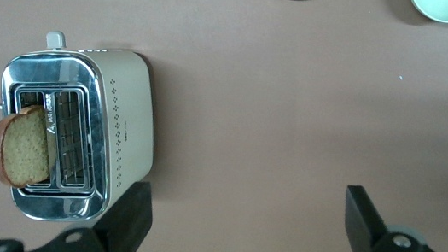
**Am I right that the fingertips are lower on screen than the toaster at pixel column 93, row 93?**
yes

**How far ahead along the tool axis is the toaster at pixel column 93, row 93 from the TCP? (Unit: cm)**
30.5 cm

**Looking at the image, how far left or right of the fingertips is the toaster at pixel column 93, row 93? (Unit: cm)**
left 24.1 cm

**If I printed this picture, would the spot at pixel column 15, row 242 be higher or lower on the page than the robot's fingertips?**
lower

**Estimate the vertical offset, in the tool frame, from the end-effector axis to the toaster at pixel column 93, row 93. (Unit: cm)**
up 1.4 cm

